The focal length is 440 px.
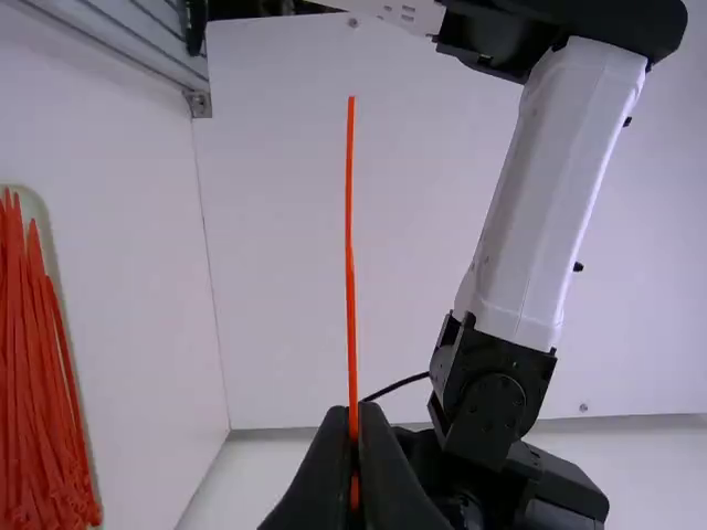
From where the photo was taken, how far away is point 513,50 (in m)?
0.281

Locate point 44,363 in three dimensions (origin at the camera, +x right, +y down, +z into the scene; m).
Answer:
(-0.281, 0.085, 0.389)

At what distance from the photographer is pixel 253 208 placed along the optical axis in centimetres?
80.4

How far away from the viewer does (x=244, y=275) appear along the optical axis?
82.9 cm

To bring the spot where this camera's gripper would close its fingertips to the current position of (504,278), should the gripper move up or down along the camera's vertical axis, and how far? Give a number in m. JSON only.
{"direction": "up", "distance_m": 0.030}

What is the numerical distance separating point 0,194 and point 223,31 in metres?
0.532

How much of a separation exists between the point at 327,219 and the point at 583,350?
55.9 centimetres

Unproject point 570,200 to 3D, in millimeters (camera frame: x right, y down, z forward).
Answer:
(125, -40, 249)

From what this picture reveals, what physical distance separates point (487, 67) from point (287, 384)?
0.718m

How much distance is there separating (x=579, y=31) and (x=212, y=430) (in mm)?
813

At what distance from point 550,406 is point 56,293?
85.4 cm

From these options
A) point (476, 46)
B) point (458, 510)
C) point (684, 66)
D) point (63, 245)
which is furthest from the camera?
point (684, 66)

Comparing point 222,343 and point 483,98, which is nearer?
point 483,98

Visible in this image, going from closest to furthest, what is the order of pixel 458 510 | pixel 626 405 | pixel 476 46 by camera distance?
pixel 458 510
pixel 476 46
pixel 626 405

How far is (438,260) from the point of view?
2.668 ft

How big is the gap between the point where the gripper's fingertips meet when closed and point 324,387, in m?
0.807

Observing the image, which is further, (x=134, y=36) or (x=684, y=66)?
(x=684, y=66)

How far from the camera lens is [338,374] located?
0.867 metres

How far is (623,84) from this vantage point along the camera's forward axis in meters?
0.241

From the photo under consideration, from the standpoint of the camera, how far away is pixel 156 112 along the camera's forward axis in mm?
639

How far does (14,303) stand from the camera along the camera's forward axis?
36.3 centimetres

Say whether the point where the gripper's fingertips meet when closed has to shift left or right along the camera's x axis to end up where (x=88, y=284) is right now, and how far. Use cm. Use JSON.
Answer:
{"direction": "left", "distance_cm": 29.2}

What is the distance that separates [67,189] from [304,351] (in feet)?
1.707

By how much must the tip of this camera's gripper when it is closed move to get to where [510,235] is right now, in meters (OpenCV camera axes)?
(0.090, -0.055, 0.158)

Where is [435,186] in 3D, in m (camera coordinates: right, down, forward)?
(0.147, -0.153, 0.787)

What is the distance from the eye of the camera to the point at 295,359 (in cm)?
86.2

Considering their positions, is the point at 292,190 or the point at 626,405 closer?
the point at 292,190
